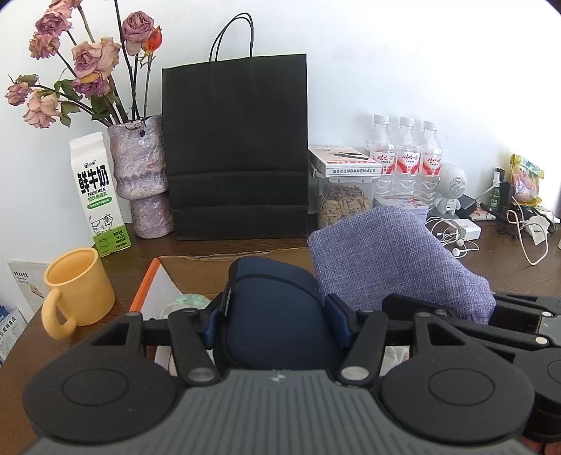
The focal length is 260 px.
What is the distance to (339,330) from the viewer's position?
0.11 m

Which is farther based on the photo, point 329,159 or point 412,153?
point 412,153

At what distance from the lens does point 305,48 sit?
430 mm

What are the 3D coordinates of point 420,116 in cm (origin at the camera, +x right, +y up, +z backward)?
(32.0, 26.7, -49.0)

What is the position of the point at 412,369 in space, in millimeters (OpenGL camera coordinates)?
(35, -36, -55)

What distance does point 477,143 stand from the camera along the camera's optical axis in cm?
51.1

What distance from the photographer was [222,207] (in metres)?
0.47

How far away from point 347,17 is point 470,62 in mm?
337

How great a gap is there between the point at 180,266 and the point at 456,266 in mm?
295

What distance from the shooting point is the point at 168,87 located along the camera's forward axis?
37.2 cm

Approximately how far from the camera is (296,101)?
383mm

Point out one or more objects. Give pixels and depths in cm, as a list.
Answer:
- black paper bag (235, 147): 42.4 cm
- seed jar (345, 203): 46.2 cm
- milk carton (98, 193): 39.3 cm
- yellow mug (77, 287): 25.5 cm
- navy blue padded pouch (274, 336): 10.8 cm
- purple woven drawstring bag (393, 266): 15.7 cm

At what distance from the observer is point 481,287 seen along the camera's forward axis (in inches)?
4.59

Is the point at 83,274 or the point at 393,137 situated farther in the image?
the point at 393,137

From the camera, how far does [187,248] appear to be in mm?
470

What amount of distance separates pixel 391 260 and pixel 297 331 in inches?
3.29

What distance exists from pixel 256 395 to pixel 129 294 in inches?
14.66
